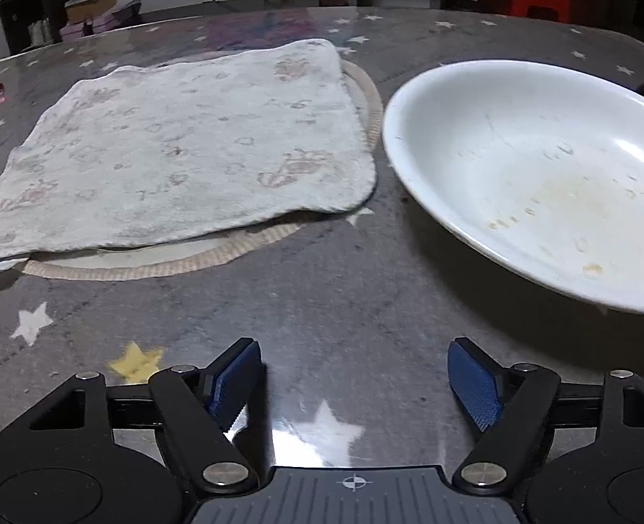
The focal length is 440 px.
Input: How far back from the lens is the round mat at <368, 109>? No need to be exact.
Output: Approximately 12 inches
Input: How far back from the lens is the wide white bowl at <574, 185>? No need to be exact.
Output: Approximately 9 inches
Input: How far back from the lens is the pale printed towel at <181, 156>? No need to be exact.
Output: Approximately 11 inches
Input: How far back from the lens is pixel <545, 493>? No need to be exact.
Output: Approximately 2 inches
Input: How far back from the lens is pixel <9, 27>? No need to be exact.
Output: Approximately 70 inches
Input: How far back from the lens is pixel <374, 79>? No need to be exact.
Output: Approximately 13 inches
